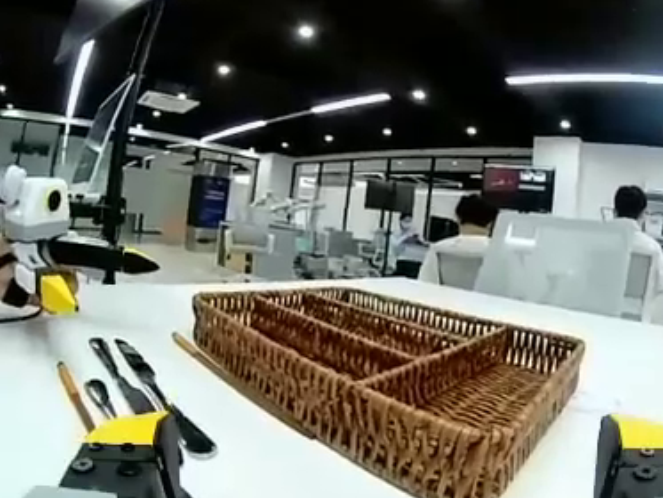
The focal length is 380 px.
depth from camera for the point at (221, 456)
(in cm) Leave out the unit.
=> 20.6
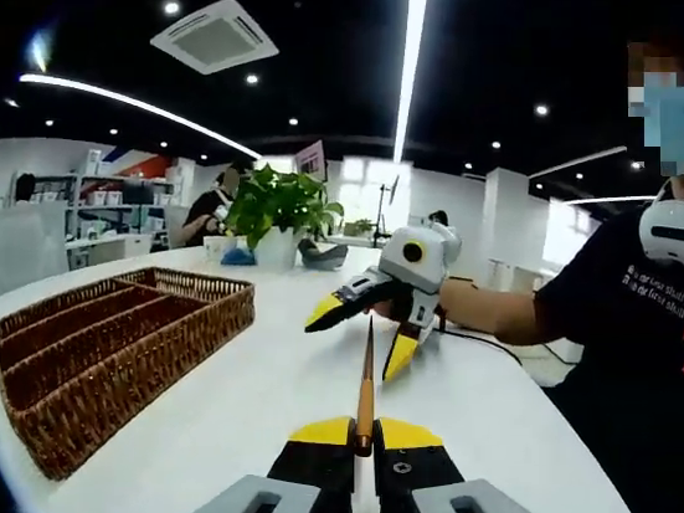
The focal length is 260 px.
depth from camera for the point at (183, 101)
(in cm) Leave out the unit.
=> 266.7
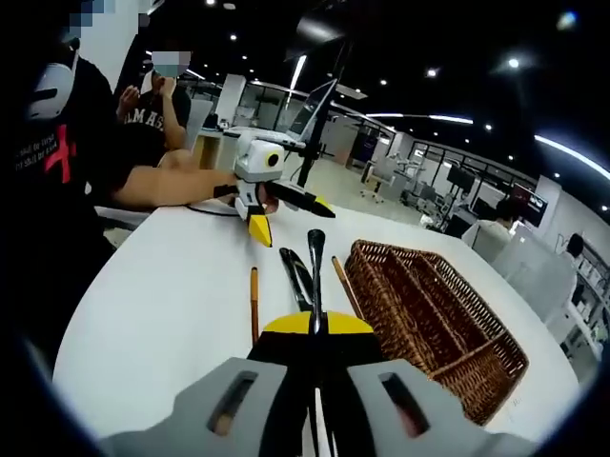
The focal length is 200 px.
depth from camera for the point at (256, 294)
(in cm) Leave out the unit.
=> 18.2
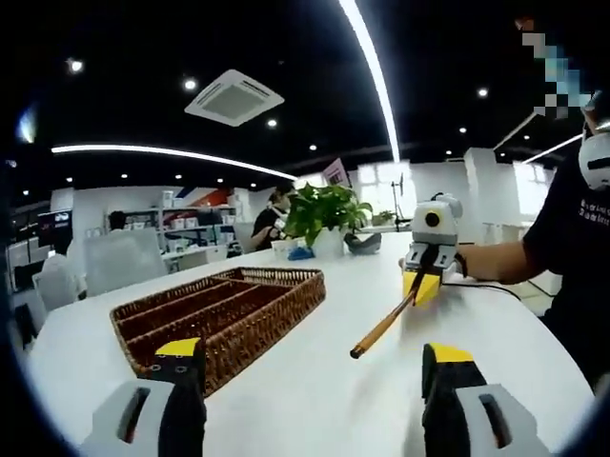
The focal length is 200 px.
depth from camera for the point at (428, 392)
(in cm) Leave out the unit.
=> 6.4
